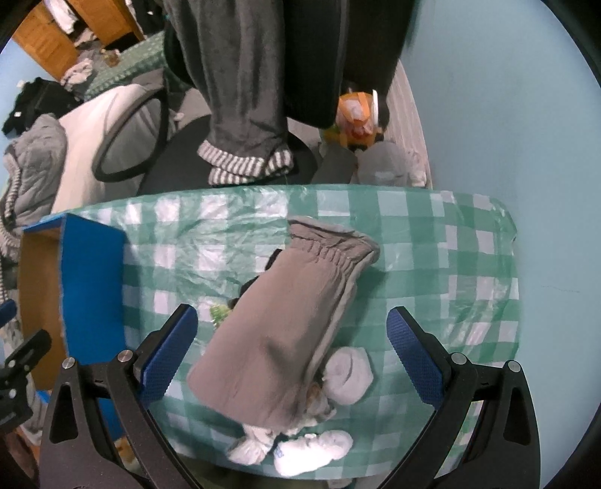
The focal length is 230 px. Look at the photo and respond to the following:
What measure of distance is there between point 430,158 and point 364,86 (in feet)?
1.756

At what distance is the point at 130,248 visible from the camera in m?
0.272

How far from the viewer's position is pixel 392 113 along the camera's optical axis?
79.9 cm

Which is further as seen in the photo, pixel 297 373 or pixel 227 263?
pixel 227 263

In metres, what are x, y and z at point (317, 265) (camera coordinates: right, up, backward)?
(0.020, -0.016, -0.174)

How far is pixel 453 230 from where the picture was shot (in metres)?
0.232

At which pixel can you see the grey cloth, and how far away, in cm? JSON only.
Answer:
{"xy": [285, 324], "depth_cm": 16.5}

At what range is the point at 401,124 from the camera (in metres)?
0.719

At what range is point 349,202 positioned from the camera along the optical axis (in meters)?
0.251

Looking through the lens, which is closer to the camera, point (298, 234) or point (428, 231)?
point (298, 234)

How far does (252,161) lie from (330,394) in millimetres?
453

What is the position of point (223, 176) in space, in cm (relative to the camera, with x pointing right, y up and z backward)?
(-15.7, 15.7, -50.9)

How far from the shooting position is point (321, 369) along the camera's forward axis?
0.673ft

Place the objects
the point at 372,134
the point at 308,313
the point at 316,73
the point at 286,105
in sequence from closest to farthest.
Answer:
the point at 308,313 → the point at 316,73 → the point at 286,105 → the point at 372,134

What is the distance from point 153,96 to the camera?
44.4 centimetres

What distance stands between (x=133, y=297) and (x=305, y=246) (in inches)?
9.99

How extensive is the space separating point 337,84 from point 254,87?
0.634 feet

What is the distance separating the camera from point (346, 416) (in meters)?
0.210
